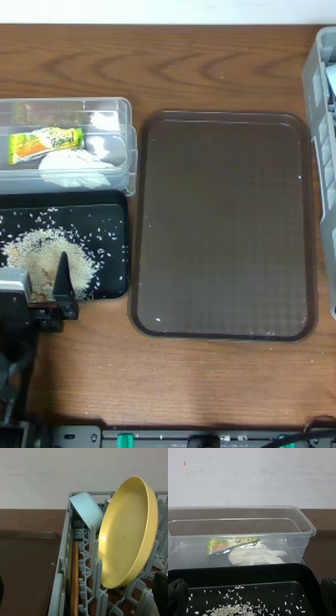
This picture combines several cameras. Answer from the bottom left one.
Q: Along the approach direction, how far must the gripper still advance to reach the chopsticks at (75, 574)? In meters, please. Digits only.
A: 0.161
